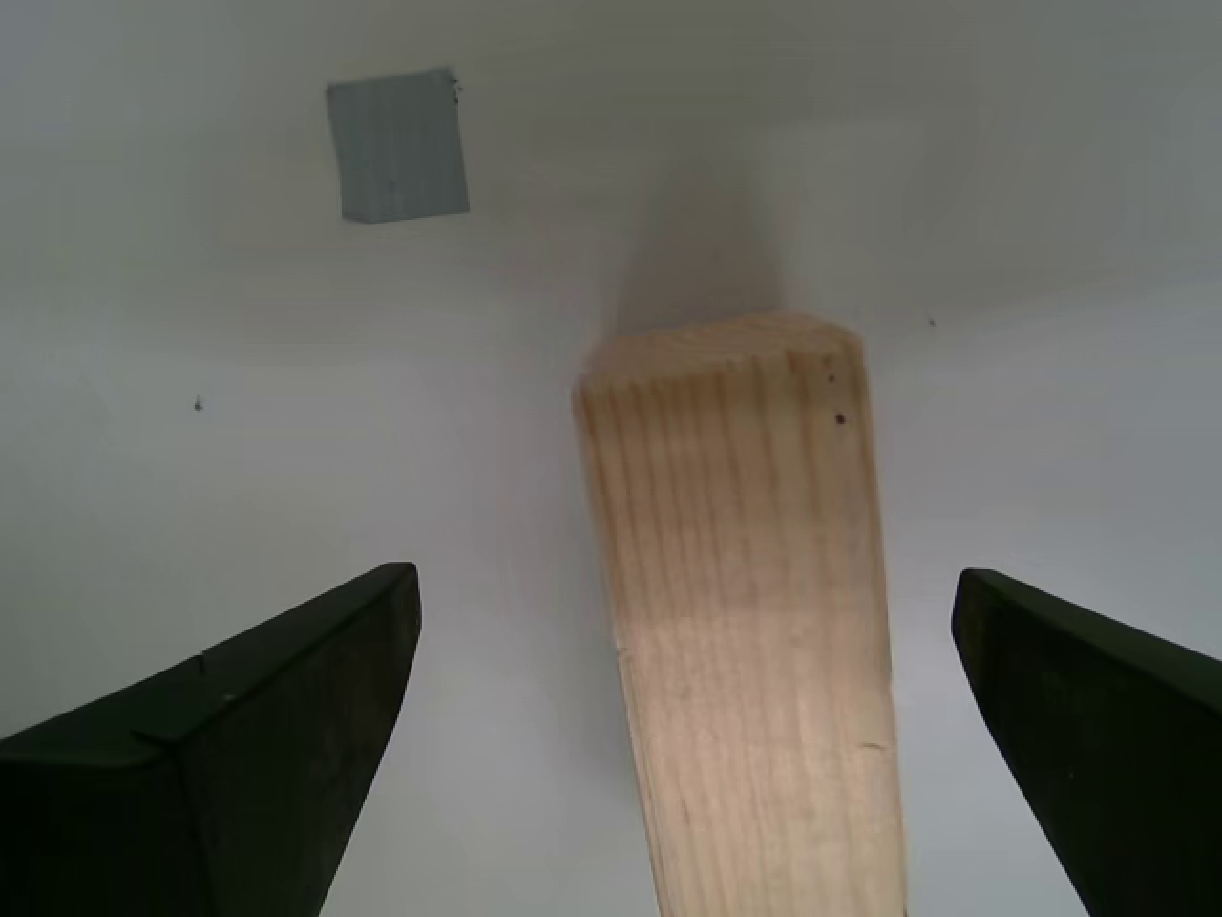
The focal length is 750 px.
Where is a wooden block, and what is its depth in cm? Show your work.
Location: (728, 444)
Endpoints: (615, 633), (885, 610)
Size in pixels = sqrt((885 - 615)**2 + (633 - 610)**2) = 271 px
True size ~ 3.3 cm
Depth = focal length * true size / size in pixels = 750 * 3.3 / 271 = 9.1 cm
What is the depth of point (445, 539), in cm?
15.4
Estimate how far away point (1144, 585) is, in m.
0.15
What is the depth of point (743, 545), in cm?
8.8
